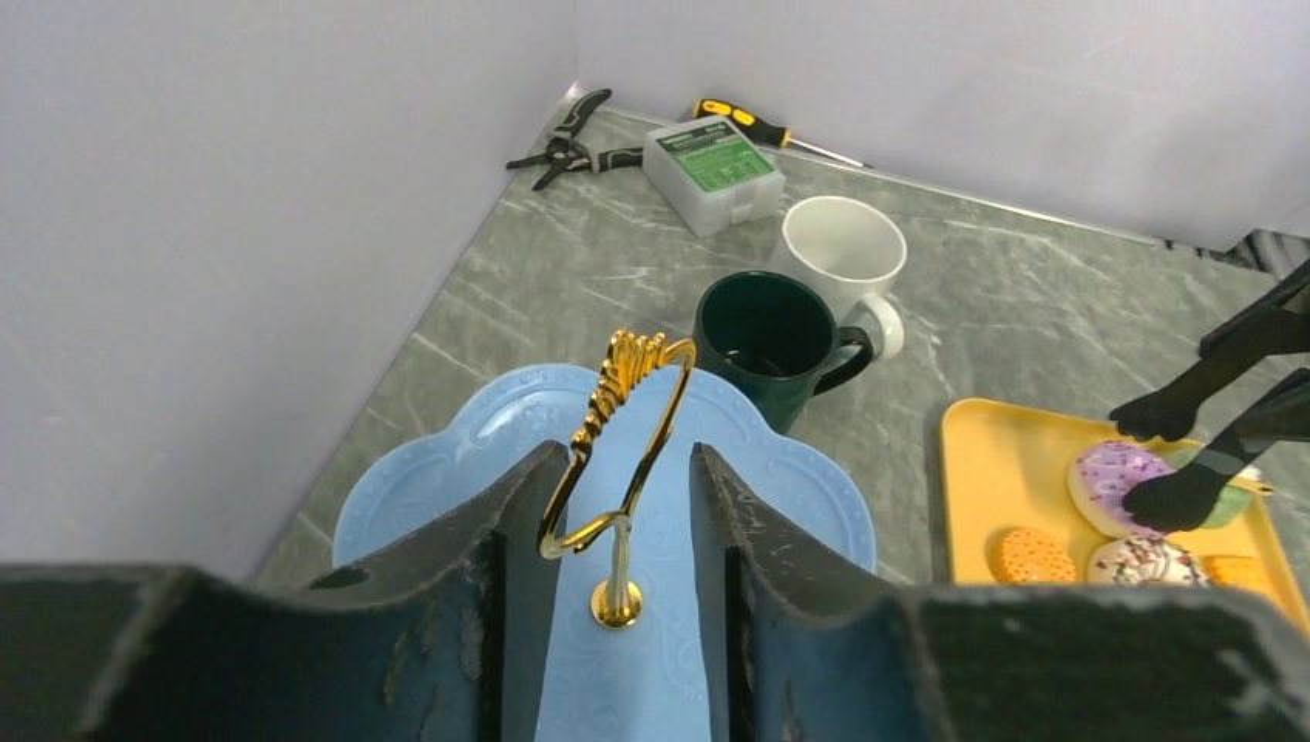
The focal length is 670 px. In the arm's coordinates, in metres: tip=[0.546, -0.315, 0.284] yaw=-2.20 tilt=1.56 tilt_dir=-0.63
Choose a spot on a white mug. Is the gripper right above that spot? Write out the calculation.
White mug: pixel (839, 251)
Spot straight below the gripper: (623, 551)
Gap right in the picture ≈ 0.155 m
Gap up in the picture ≈ 0.307 m
Picture right, in the arm's axes = (cos(yaw), sin(yaw)) = (cos(-2.20), sin(-2.20)) = (-0.589, -0.808)
Picture up, in the arm's axes = (-sin(yaw), cos(yaw)) = (0.808, -0.589)
Move = gap right × picture right + gap up × picture up = 0.155 × (-0.589, -0.808) + 0.307 × (0.808, -0.589) = (0.157, -0.306) m
Goal = tip + move = (0.546, -0.315) + (0.157, -0.306) = (0.703, -0.621) m
Length of the move = √(0.157² + (-0.306)²) = 0.344 m
Lined up (within 0.02 m)? 0.344 ≥ 0.02, so no
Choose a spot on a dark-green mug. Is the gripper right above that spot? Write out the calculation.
Dark-green mug: pixel (771, 336)
Spot straight below the gripper: (623, 551)
Gap right in the picture ≈ 0.098 m
Gap up in the picture ≈ 0.232 m
Picture right, in the arm's axes = (cos(yaw), sin(yaw)) = (cos(-2.20), sin(-2.20)) = (-0.589, -0.808)
Picture up, in the arm's axes = (-sin(yaw), cos(yaw)) = (0.808, -0.589)
Move = gap right × picture right + gap up × picture up = 0.098 × (-0.589, -0.808) + 0.232 × (0.808, -0.589) = (0.130, -0.216) m
Goal = tip + move = (0.546, -0.315) + (0.130, -0.216) = (0.676, -0.531) m
Length of the move = √(0.130² + (-0.216)²) = 0.252 m
Lined up (within 0.02 m)? 0.252 ≥ 0.02, so no
